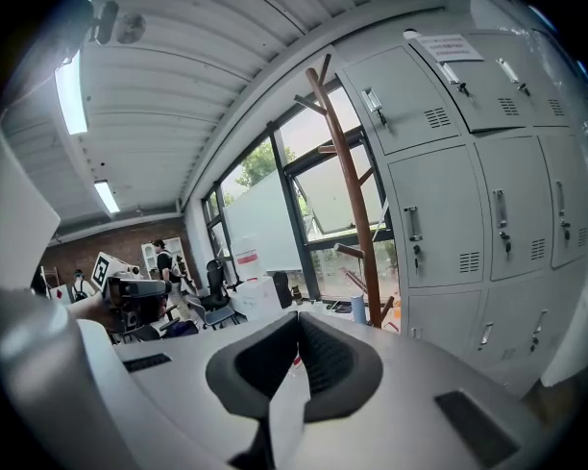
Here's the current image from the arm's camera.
Operator: Of the surface at <242, 220> and the surface at <365, 134>, which is a longer way from the camera?
A) the surface at <365, 134>
B) the surface at <242, 220>
Robot: B) the surface at <242, 220>
Operator: Give me the depth of the surface at <332, 218>.
A) 10.3 ft
B) 2.5 ft
C) 5.0 ft
D) 1.2 ft
Robot: C) 5.0 ft
Operator: Relative to the camera, is the surface at <380, 186> nearer than the surface at <242, 231>?
A) No
B) Yes
Robot: B) Yes
